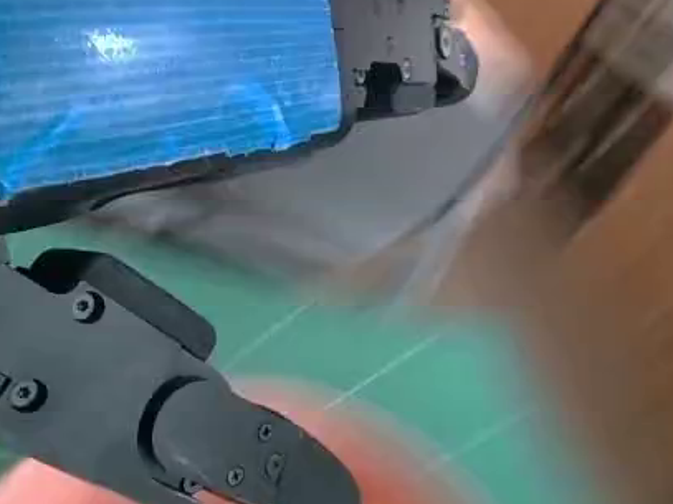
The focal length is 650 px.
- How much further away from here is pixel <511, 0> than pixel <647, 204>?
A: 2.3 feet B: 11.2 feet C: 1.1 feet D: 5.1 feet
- A: 2.3 feet
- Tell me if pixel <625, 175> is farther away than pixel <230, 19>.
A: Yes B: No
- A: Yes
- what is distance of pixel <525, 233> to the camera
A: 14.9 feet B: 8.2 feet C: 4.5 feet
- B: 8.2 feet
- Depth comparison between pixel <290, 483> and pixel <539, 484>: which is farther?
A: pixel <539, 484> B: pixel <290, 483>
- A: pixel <539, 484>
